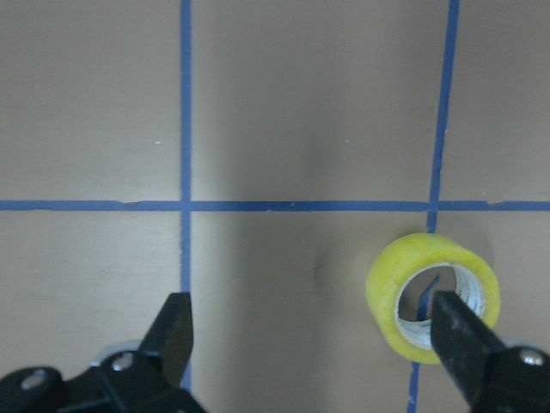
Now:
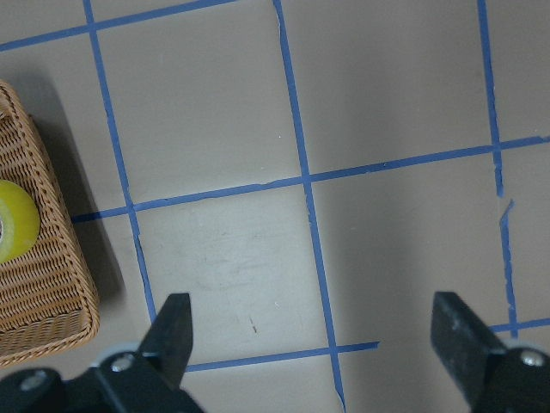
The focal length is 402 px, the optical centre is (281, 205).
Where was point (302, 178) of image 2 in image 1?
[181, 204]
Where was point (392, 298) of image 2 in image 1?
[275, 374]
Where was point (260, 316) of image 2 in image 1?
hidden
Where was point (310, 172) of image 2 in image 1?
[193, 198]
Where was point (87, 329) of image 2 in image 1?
out of view
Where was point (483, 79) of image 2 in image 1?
[433, 118]
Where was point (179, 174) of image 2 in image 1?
[1, 168]
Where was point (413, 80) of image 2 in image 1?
[347, 101]
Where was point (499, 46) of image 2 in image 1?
[460, 80]
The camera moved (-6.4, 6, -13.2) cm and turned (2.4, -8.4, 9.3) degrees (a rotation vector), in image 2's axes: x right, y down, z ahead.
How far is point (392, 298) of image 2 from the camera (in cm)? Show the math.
In image 1: (275, 374)
Lens distortion: small
Without the rotation = (275, 374) rotated by (-2.4, 8.4, -9.3) degrees = (364, 390)
Parallax in y = 390 - 298 = 92 px
Pixels from centre = 390 - 205 = 185 px
Depth = (focal length * move down - pixels from centre * move ahead) / parallax = (402 * 6 - 185 * (-13.2)) / 92 = (2412 - (-2442)) / 92 = 4854 / 92 = 52.8 cm
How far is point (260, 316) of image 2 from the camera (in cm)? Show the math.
In image 1: hidden, so can't triangulate
Estimated depth ≈ 54.6 cm
